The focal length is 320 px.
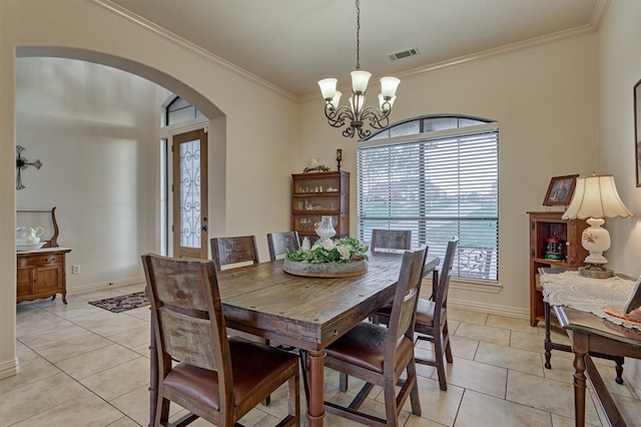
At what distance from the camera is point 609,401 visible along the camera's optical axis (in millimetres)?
1492

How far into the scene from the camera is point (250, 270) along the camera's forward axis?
232cm

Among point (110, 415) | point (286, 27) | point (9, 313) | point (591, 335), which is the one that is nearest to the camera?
point (591, 335)

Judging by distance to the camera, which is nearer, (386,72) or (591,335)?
(591,335)

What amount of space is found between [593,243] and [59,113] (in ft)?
19.7

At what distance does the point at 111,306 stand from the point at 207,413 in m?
3.44

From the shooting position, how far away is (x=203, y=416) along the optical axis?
4.25 ft

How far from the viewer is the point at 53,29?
2.49m

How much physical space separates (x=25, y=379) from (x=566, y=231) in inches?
185

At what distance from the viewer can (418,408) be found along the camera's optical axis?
1.88m

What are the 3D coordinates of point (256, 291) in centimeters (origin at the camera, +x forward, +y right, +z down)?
(173, -34, 42)

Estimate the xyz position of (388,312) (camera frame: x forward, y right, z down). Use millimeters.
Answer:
(2439, 514, 750)

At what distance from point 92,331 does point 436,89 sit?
185 inches

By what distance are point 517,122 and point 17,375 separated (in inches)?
199

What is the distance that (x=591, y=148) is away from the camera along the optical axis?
3.22 metres

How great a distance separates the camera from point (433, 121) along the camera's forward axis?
416 cm

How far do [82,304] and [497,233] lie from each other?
16.9ft

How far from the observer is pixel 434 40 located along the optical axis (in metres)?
3.44

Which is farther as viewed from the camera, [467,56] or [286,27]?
[467,56]

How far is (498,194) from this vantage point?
369 cm

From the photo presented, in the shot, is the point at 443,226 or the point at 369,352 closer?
the point at 369,352

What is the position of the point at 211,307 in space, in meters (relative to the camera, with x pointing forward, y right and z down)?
(1.20, -0.40, 0.35)

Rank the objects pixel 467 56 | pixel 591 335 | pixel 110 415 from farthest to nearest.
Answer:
pixel 467 56 → pixel 110 415 → pixel 591 335
